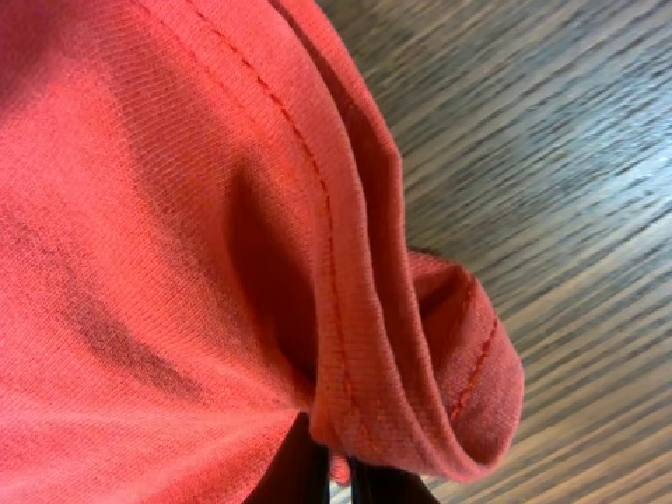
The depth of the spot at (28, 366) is 92 mm.
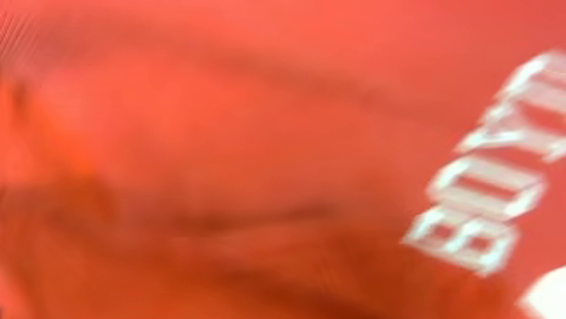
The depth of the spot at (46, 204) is 169 mm.
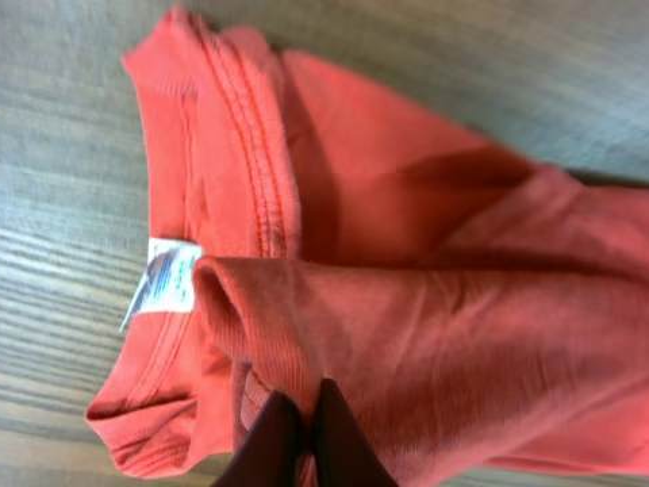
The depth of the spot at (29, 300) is 187 mm.
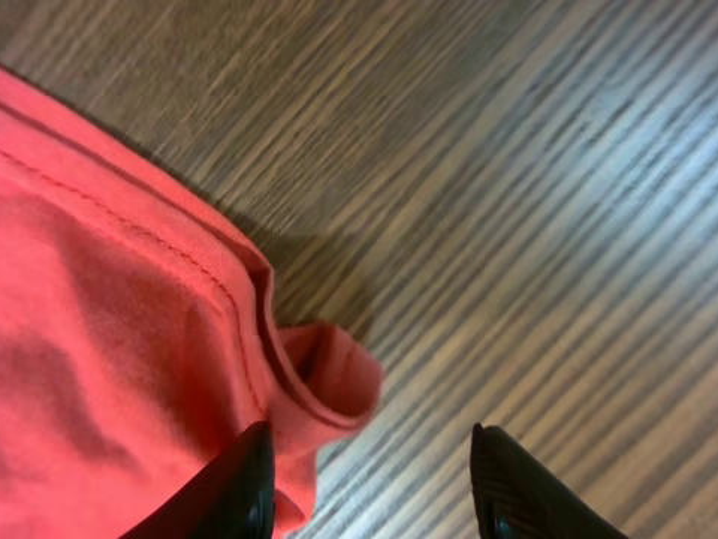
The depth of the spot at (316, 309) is 127 mm.
